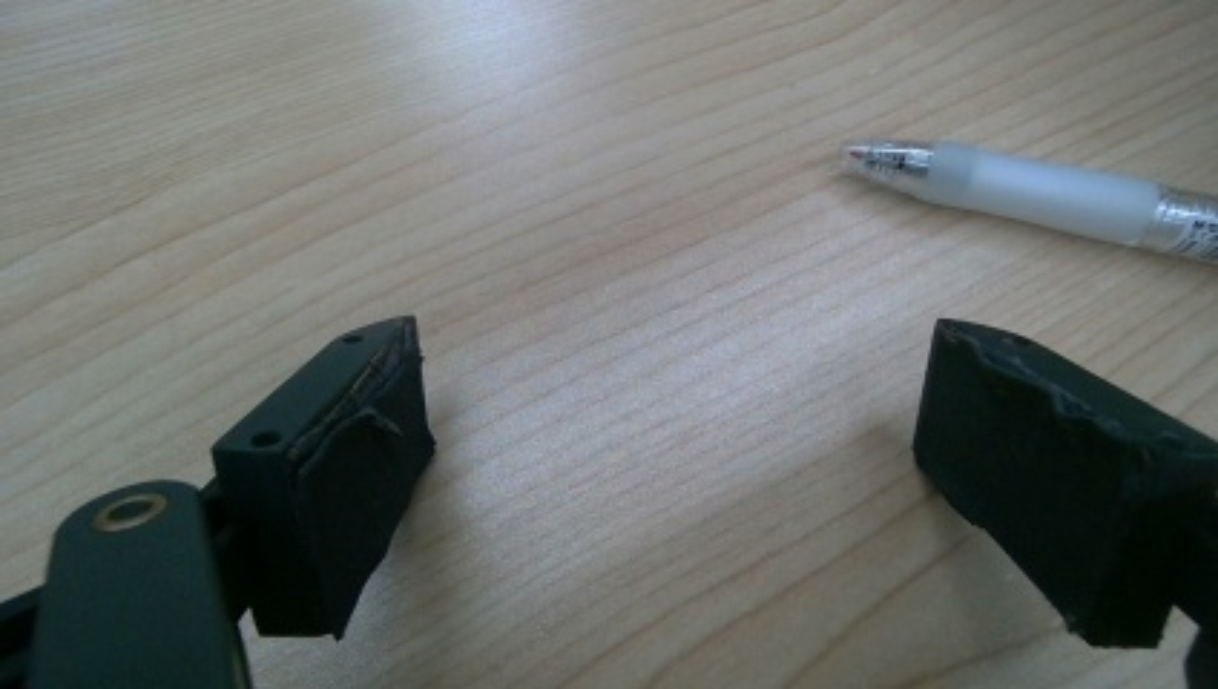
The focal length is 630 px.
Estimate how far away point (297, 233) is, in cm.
12.1
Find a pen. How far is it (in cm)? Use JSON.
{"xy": [1110, 208], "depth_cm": 11.3}
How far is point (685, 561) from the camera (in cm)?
9.3
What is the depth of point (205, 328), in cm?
11.2
